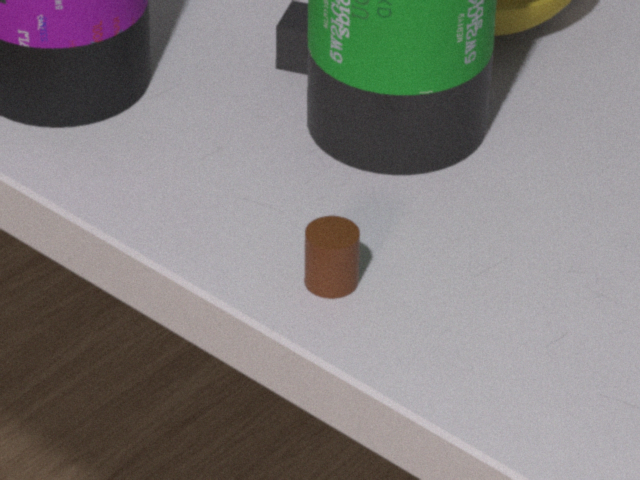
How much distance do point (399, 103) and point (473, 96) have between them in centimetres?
3.4

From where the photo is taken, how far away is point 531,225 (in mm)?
1007

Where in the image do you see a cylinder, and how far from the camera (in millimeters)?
(331, 257), 957 millimeters

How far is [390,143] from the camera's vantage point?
1022mm

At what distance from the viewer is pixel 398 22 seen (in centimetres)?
98.6

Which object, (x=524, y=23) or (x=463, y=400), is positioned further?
(x=524, y=23)

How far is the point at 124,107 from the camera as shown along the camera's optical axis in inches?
41.88

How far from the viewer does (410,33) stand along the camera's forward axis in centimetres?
98.9

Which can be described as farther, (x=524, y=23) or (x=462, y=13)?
(x=524, y=23)

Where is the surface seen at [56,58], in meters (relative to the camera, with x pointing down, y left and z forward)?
(-0.074, 0.108, 1.033)

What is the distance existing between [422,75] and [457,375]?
134 mm

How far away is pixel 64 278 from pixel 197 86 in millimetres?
1116

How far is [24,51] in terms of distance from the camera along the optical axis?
1033 millimetres

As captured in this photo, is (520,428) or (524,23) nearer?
(520,428)

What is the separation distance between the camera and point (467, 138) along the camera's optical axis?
103.5 centimetres

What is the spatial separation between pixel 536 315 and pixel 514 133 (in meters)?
0.118

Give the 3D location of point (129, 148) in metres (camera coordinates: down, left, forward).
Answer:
(-0.038, 0.079, 1.044)

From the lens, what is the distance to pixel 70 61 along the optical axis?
1.035 meters
